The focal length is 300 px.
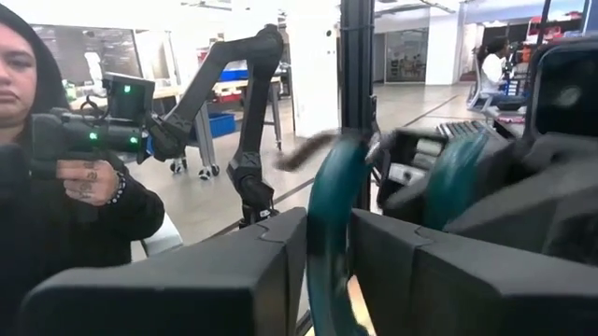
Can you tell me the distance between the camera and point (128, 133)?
1.399ft

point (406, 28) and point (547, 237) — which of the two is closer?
point (547, 237)

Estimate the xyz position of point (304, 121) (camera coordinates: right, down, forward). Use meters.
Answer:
(0.078, -0.755, 4.746)

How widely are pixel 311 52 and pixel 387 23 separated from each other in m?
1.708

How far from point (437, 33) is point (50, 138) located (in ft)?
18.981

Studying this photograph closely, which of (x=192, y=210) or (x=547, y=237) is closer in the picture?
(x=547, y=237)

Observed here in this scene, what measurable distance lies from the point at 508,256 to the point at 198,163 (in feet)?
13.846

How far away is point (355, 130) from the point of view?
439 mm

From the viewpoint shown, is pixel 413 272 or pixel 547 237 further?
pixel 547 237

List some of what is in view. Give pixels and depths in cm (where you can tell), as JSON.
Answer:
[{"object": "teal-green handle", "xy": [327, 234], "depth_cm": 9.0}, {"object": "person", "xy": [56, 188]}]

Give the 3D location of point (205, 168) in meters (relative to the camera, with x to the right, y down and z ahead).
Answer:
(-1.111, -0.020, 3.580)

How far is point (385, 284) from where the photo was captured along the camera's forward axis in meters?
0.067

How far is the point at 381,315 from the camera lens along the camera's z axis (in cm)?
7.1

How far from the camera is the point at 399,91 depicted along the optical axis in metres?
5.417

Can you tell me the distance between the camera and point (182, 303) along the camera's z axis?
3.3cm

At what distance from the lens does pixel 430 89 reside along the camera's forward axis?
5332 mm

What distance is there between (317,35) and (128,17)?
252.2 cm

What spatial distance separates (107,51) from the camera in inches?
150.72
